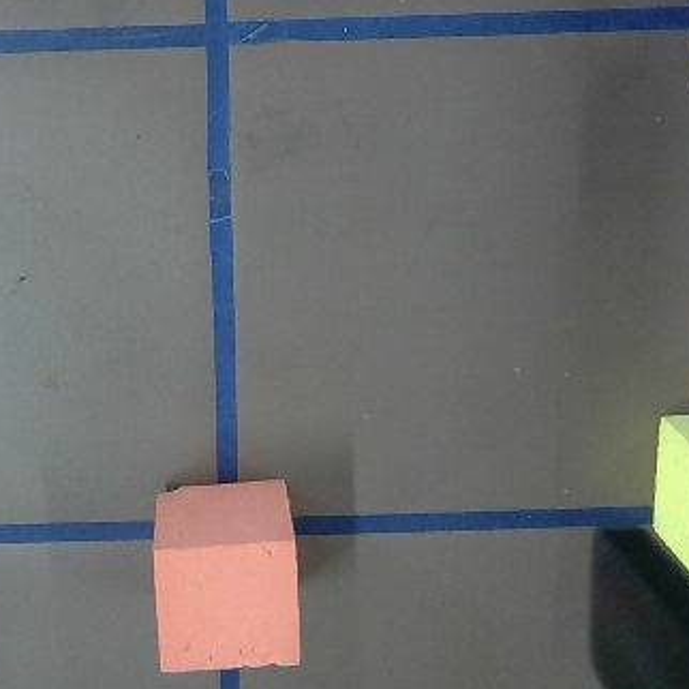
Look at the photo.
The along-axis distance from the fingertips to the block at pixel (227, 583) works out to 25 centimetres.
